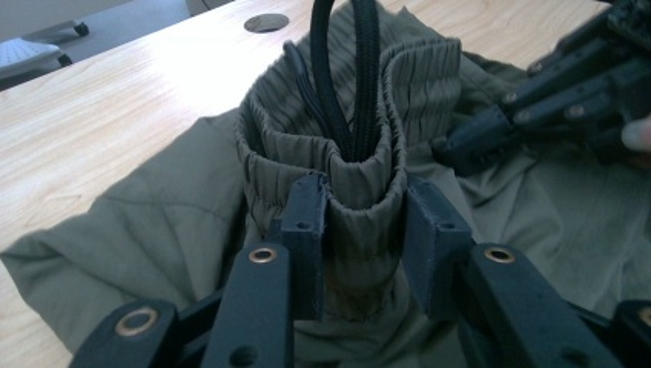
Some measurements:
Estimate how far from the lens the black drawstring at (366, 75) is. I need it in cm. Approximately 9.8 cm.
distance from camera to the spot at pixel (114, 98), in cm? The spot at pixel (114, 98) sits about 27.9 cm away.
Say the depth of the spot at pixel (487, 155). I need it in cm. Around 18.5 cm.
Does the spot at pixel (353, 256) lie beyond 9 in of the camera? no
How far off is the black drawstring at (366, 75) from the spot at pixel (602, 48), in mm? I'd say 138 mm.
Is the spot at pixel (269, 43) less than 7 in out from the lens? no
